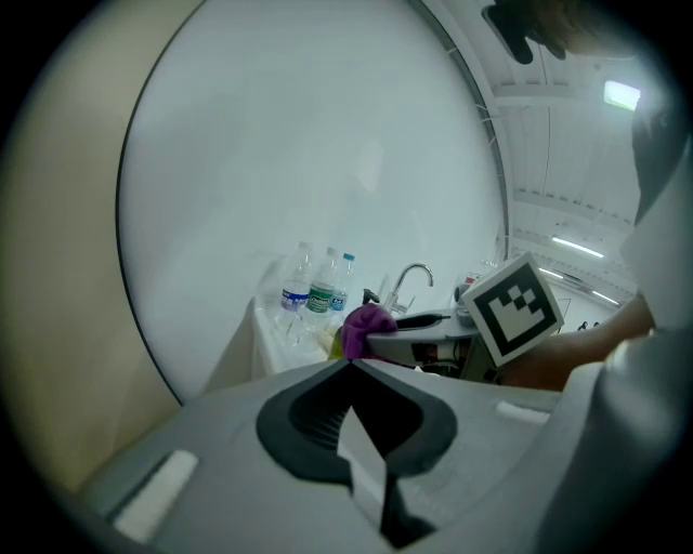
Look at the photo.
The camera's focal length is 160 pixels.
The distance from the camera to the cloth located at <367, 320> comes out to 20 cm.
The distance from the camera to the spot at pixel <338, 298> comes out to 45 cm.
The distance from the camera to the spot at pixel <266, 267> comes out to 40 cm.
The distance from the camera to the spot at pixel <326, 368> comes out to 9 cm.
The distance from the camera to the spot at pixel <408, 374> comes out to 8 cm.
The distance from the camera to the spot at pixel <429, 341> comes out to 14 cm.
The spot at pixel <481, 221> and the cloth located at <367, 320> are 188 cm apart.
